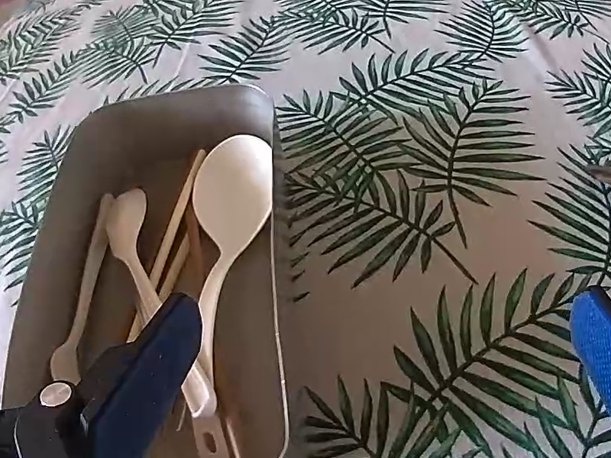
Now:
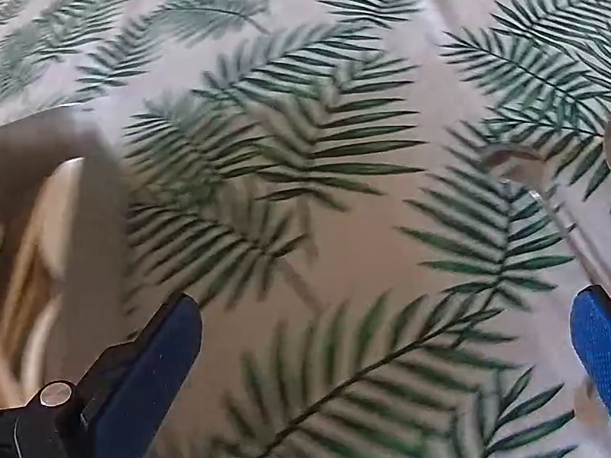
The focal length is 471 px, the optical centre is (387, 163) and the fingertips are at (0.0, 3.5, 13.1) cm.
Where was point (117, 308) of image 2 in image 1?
[286, 272]
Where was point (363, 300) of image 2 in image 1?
[508, 274]
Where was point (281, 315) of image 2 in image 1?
[442, 284]
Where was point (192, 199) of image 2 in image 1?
[348, 185]
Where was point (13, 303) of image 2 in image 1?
[163, 259]
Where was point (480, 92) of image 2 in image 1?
[580, 123]
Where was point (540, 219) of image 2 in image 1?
out of view
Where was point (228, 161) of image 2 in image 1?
[378, 156]
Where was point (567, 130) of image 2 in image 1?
out of view
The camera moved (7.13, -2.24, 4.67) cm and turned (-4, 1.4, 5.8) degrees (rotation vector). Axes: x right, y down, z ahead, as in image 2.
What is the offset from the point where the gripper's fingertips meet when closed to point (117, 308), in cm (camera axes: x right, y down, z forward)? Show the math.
Same point in image 1: (286, 272)
Lens distortion: too large to triangulate
Depth by eye ≈ 17.7 cm
Right of the camera ≈ -11.9 cm
Down from the camera ≈ 6.4 cm
From the fingertips = (right, down, depth) − fingertips = (-11.9, 6.4, 17.7) − (0.0, 3.5, 13.1) = (-11.9, 2.9, 4.6) cm
Is that point where the fingertips would close? no
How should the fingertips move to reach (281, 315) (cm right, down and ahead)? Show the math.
Same point in image 1: (442, 284)
Lens distortion: small
Without the rotation = (442, 284) rotated by (4, -1.4, -5.8) degrees = (440, 244)
Shift in x = 440 − 281 = 159 px
Pixels from centre = 440 − 387 = 53 px
Depth = (focal length × move right − pixels from centre × move ahead) ÷ shift = (471 × 7.13 − 53 × 4.67) ÷ 159 = (3358.23 − 247.51) ÷ 159 = 3110.72 ÷ 159 = 19.6 cm
Right of the camera ≈ -4.7 cm
Down from the camera ≈ 6.7 cm
From the fingertips = (right, down, depth) − fingertips = (-4.7, 6.7, 19.6) − (0.0, 3.5, 13.1) = (-4.7, 3.2, 6.5) cm
Is that point where the fingertips would close? no
